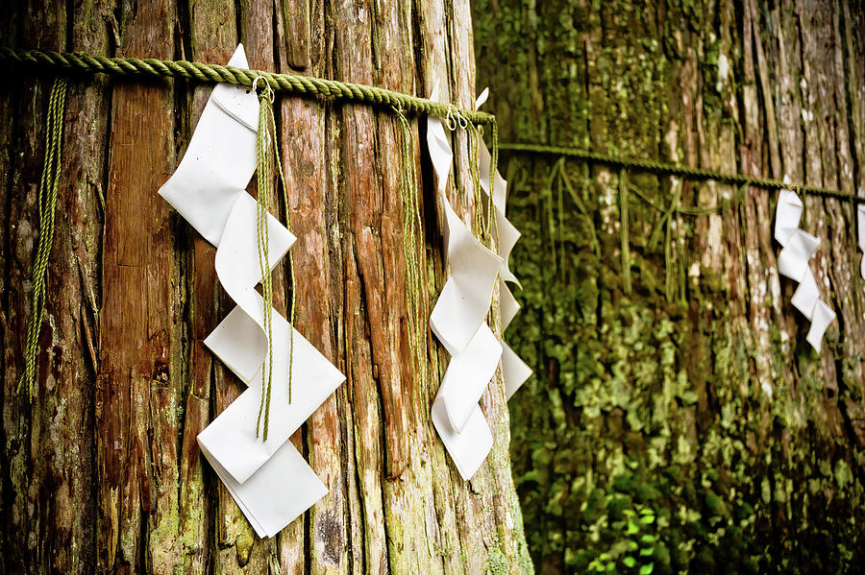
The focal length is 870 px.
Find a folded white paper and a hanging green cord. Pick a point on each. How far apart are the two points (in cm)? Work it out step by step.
Folded white paper: at (244, 333), depth ≈ 81.6 cm
Hanging green cord: at (264, 250), depth ≈ 82.2 cm
Gap in the image plane ≈ 8.1 cm
Depth gap = 82.2 - 81.6 = 0.6 cm
Straight-line distance = √(gap in the image plane² + depth gap²) = √(8.1² + 0.6²) = 8.1 cm
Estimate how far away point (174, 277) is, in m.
0.816
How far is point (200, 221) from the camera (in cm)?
81.2
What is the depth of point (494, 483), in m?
0.997
